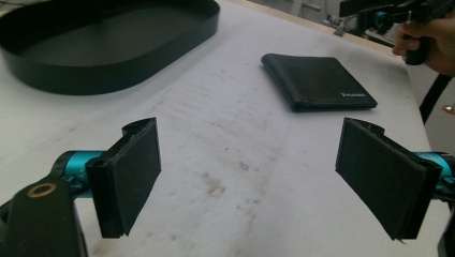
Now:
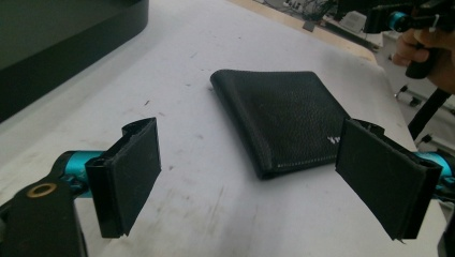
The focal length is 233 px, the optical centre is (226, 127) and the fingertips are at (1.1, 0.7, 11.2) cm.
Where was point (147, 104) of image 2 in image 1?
[223, 72]
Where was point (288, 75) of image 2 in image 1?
[313, 57]
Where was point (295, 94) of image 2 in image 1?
[321, 70]
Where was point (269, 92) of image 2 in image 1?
[300, 66]
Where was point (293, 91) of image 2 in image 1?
[319, 68]
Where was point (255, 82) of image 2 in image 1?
[291, 60]
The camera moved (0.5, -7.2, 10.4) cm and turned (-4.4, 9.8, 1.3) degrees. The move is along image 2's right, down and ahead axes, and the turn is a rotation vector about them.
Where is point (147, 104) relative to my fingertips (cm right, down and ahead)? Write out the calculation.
In image 1: (223, 72)
Lens distortion: small
Without the rotation = (223, 72) rotated by (4.4, -9.8, -1.3) degrees = (181, 52)
Disparity in y = 52 - 104 = -52 px
Pixels from centre = 52 - 127 = -75 px
Depth = (focal length * move down - pixels from centre * move ahead) / disparity = (233 * (-7.2) - (-75) * 10.4) / (-52) = (-1677.6 - (-780)) / (-52) = -897.6 / (-52) = 17.3 cm
Right of the camera = (x - centre x) * depth / focal length = (147 - 226) * 17.3 / 233 = -5.9 cm
Down from the camera = (y - centre y) * depth / focal length = (104 - 127) * 17.3 / 233 = -1.7 cm
From the fingertips = (right, down, depth) - fingertips = (-5.9, -1.7, 17.3) - (1.1, 0.7, 11.2) = (-7.0, -2.4, 6.1) cm
Would the fingertips close on that exact spot? no
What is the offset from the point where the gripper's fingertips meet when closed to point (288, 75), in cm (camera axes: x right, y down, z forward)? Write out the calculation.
In image 1: (313, 57)
Lens distortion: small
Without the rotation = (313, 57) rotated by (4.4, -9.8, -1.3) degrees = (270, 39)
Disparity in y = 39 - 75 = -36 px
Pixels from centre = 39 - 127 = -88 px
Depth = (focal length * move down - pixels from centre * move ahead) / disparity = (233 * (-7.2) - (-88) * 10.4) / (-36) = (-1677.6 - (-915.2)) / (-36) = -762.4 / (-36) = 21.2 cm
Right of the camera = (x - centre x) * depth / focal length = (288 - 226) * 21.2 / 233 = 5.6 cm
Down from the camera = (y - centre y) * depth / focal length = (75 - 127) * 21.2 / 233 = -4.7 cm
From the fingertips = (right, down, depth) - fingertips = (5.6, -4.7, 21.2) - (1.1, 0.7, 11.2) = (4.5, -5.4, 10.0) cm
Would the fingertips close on that exact spot? no
